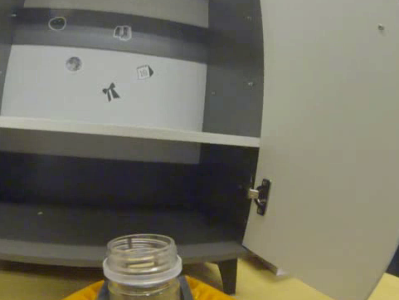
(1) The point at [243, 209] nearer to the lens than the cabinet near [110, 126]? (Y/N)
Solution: N
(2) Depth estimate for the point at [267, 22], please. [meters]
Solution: Roughly 0.413 m.
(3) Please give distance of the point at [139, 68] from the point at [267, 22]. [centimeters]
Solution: I get 34.8 cm.
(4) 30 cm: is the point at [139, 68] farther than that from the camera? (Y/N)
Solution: Y
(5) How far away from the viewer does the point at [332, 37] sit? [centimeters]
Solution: I'd say 28.2 cm.
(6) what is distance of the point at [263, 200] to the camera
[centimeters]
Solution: About 39.8 cm from the camera.
